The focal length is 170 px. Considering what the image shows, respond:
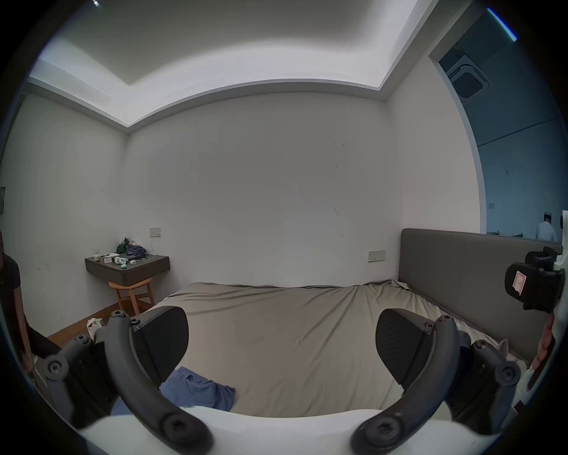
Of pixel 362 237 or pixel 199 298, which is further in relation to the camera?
pixel 362 237

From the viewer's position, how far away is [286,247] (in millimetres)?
1389

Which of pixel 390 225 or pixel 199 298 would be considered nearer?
pixel 199 298

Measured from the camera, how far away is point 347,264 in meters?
1.372

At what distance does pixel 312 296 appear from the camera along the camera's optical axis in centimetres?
120.2

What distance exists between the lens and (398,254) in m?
1.345

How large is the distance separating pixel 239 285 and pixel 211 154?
1.233 m

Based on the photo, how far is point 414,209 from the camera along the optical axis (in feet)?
3.826

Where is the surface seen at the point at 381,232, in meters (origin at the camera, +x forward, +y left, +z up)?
(1.344, -0.864, -0.038)

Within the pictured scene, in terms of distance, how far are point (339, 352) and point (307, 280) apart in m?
0.819

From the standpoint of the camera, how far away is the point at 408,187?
121.4cm

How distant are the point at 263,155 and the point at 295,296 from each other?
1.183 m

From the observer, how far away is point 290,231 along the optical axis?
1.382 meters

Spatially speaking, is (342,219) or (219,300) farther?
(342,219)

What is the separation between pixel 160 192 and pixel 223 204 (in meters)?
0.785

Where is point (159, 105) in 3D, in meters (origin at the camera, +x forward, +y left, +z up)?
(1.246, 1.447, 1.421)

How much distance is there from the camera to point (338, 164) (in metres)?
1.335

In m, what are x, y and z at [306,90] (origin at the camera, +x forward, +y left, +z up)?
(1.284, -0.217, 1.356)

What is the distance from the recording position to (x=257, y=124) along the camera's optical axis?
1.351 metres

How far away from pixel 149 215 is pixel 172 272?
0.670 m

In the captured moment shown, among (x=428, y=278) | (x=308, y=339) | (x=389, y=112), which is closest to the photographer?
(x=308, y=339)

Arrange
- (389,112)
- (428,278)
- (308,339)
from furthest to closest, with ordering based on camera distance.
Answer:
(389,112), (428,278), (308,339)

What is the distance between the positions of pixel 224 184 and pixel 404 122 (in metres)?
1.763
